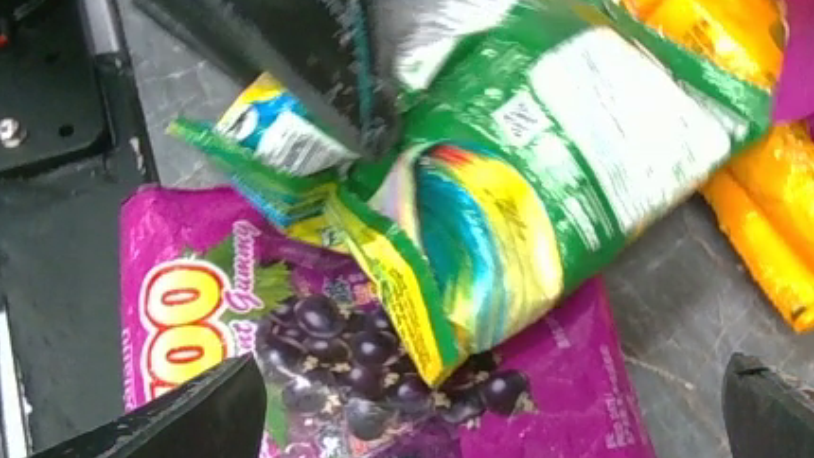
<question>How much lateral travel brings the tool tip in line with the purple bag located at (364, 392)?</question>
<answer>3.6 cm left, roughly.</answer>
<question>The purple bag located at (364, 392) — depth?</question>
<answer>Roughly 23.0 cm.</answer>
